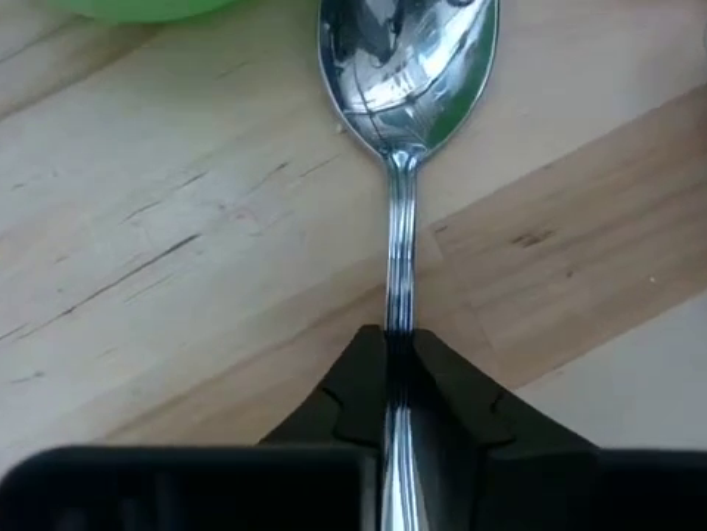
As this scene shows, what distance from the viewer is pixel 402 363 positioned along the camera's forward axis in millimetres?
94

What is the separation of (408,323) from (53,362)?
83 mm

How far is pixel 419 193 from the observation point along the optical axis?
4.37 inches

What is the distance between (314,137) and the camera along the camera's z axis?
0.363 ft

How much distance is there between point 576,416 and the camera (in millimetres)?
112

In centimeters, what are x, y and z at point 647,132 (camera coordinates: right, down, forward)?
(6.9, -3.1, 11.1)

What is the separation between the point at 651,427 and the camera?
112 mm

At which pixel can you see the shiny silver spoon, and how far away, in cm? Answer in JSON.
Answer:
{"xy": [401, 89], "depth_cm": 10.6}

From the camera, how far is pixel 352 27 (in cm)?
10.6

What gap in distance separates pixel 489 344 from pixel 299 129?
0.219 ft

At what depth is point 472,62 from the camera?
0.11m

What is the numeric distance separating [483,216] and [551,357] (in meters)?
0.04

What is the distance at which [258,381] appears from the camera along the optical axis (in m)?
0.11

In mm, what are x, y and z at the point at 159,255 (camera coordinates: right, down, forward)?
(-45, -2, 111)
